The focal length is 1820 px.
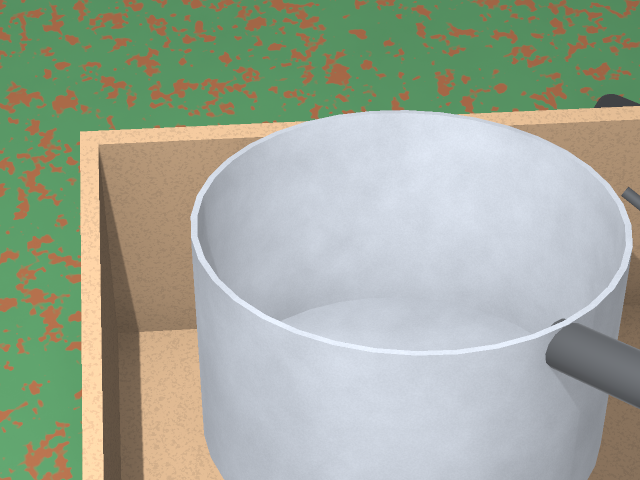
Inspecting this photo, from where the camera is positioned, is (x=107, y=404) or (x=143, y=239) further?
(x=143, y=239)

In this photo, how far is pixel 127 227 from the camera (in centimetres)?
97.2

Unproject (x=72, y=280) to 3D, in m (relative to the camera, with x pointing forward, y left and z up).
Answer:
(1.075, 0.146, -0.024)

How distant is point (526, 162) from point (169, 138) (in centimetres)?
18.0

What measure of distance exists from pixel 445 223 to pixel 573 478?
0.543 ft

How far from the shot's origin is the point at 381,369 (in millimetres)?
749

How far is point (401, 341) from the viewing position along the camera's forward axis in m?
0.934

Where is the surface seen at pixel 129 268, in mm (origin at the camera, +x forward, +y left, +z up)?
(1001, 105, -16)

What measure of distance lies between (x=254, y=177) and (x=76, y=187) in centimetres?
25.9

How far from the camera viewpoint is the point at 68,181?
3.676 ft

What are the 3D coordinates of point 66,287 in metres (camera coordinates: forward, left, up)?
(1.071, 0.149, -0.028)

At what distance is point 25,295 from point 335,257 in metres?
0.219

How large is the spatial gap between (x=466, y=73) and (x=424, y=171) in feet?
0.904

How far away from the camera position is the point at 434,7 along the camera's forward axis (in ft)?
4.007

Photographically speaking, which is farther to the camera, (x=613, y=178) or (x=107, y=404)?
(x=613, y=178)

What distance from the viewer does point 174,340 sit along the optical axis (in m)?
1.047

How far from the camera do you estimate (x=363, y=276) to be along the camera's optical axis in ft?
3.139

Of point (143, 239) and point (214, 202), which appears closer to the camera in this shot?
point (214, 202)

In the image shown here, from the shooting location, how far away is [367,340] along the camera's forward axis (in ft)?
3.065

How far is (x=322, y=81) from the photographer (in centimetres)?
117.7

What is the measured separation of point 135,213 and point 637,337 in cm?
30.6
